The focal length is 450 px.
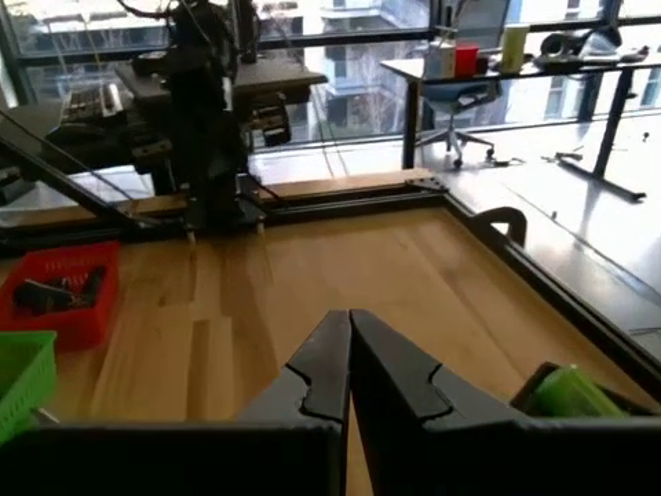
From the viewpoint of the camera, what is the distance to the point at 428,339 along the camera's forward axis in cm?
47.3

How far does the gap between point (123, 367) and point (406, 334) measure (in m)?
0.296

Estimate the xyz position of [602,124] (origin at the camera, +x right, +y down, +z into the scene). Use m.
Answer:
(2.377, -1.081, 3.960)

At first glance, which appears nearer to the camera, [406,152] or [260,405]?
[260,405]

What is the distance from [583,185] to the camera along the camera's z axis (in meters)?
3.088

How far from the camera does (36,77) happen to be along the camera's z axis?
3.037m

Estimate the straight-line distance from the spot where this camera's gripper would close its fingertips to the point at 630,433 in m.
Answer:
0.076

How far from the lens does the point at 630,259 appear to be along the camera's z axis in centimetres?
222.9

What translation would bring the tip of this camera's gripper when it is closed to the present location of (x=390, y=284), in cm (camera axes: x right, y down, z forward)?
(6.9, 2.8, 45.5)

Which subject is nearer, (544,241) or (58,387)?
(58,387)

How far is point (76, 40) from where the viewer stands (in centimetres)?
299.8

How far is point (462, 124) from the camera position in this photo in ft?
12.499

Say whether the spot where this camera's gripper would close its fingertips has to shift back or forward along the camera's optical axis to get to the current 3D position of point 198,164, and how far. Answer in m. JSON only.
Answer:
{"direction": "forward", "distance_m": 0.363}

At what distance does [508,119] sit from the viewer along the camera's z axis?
3.849 m

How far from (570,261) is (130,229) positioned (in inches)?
85.43

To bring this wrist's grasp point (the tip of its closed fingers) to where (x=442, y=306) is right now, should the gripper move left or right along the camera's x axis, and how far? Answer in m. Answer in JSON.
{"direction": "right", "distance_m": 0.124}

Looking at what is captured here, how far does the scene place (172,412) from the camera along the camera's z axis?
391mm

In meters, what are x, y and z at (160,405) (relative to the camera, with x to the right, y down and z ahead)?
(-0.156, 0.144, 0.399)

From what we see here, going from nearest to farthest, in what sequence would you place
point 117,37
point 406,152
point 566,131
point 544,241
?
point 544,241, point 406,152, point 117,37, point 566,131

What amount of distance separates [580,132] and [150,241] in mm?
4122

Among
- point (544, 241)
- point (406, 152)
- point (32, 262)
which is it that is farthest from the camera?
point (406, 152)

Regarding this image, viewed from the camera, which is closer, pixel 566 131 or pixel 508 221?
pixel 508 221

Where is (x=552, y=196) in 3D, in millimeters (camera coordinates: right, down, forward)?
(1447, -337, 2948)

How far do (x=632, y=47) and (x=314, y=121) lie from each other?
7.084ft

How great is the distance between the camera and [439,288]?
0.553 metres

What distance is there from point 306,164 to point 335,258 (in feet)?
9.339

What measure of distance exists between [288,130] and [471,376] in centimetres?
32.0
